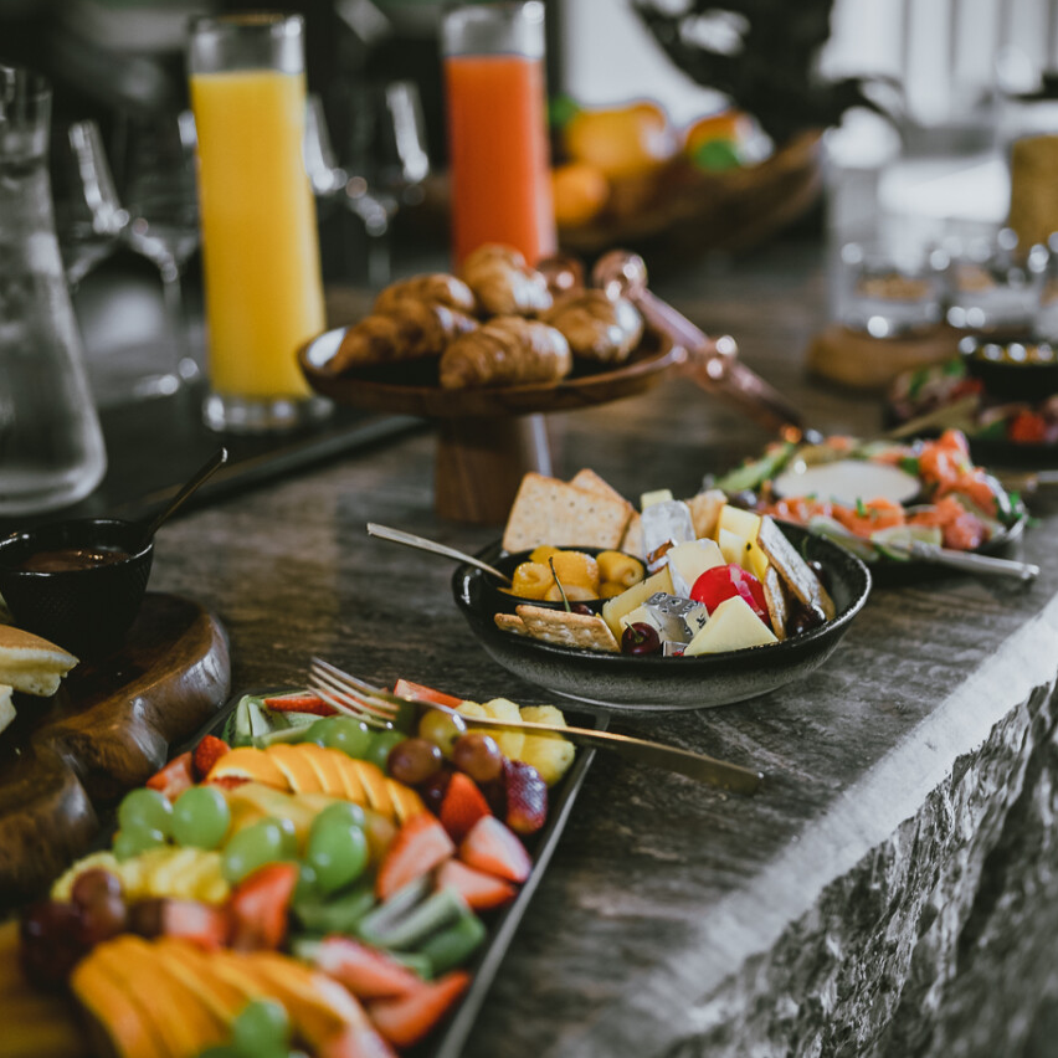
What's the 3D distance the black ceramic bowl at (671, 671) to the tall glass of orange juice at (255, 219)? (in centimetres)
Around 55.6 centimetres, point to point.
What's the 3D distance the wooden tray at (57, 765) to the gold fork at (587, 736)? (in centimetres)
Around 22.4 centimetres, point to point.
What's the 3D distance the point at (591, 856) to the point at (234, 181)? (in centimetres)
Around 63.3 centimetres, point to point.
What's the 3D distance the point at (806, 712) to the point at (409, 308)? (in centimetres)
Around 36.2 centimetres, point to point.
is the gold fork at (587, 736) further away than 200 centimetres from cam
No.
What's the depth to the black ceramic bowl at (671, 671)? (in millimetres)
943 millimetres, roughly.
